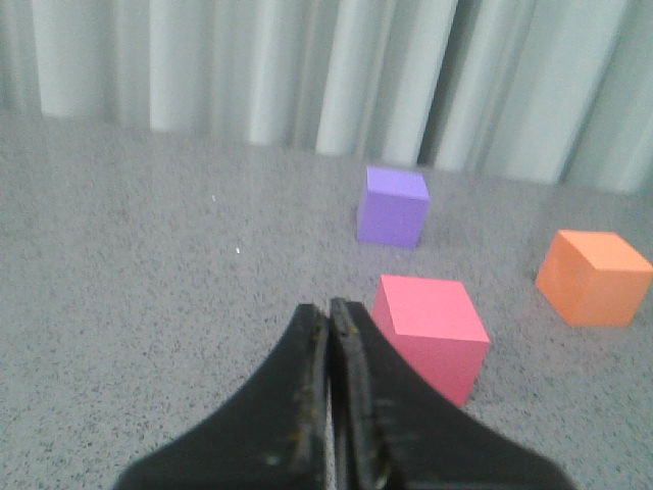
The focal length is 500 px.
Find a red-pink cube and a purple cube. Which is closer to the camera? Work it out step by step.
Red-pink cube: pixel (427, 316), depth ≈ 31.8 cm
Purple cube: pixel (393, 208), depth ≈ 48.5 cm
Compare the depths: 31.8 < 48.5
Closer to the camera: red-pink cube
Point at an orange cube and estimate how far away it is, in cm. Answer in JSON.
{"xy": [595, 278], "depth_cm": 41.1}
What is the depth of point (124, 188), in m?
0.528
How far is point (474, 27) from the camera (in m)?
0.644
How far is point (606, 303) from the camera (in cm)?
42.8
